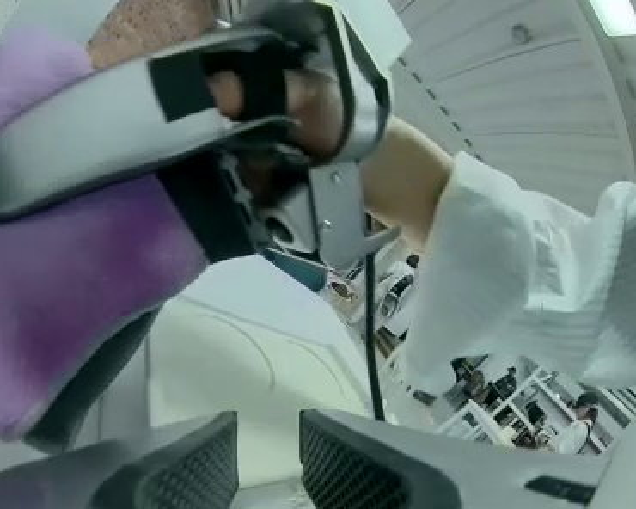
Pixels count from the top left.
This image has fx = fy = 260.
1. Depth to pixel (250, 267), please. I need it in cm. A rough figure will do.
around 67 centimetres
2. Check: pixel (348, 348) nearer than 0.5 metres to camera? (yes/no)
no
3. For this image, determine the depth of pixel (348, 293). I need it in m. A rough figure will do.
around 3.77 metres
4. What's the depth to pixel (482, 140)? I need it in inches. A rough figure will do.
around 110 inches
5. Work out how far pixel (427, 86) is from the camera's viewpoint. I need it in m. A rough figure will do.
around 2.70 metres
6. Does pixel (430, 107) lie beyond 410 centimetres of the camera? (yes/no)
no
